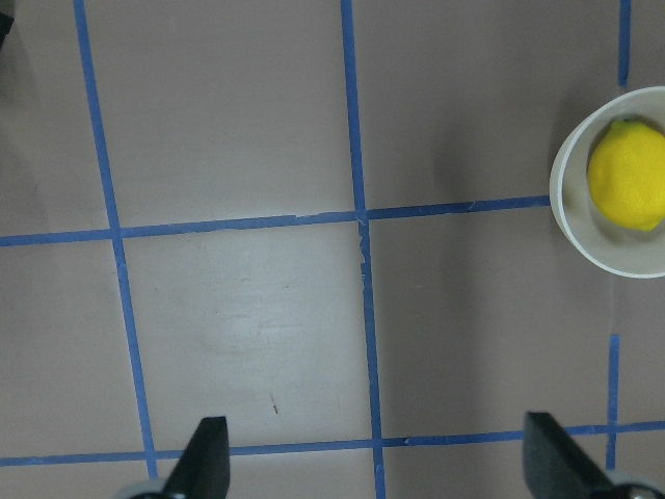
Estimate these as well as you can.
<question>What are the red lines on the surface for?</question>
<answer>The lines on the surface are blue, not red, and they form a grid, but their purpose isn't shown.</answer>
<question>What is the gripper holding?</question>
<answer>The gripper isn't holding anything.</answer>
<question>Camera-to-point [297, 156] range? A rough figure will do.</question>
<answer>Around 18 in.</answer>
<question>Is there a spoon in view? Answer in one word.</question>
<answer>No</answer>
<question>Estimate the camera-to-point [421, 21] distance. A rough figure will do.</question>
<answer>It's about 17 in away.</answer>
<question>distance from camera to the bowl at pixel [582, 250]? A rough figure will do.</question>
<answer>Looks like 15 in.</answer>
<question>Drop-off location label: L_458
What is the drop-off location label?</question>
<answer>L_458</answer>
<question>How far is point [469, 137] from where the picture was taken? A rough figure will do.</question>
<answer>Somewhere near 18 in.</answer>
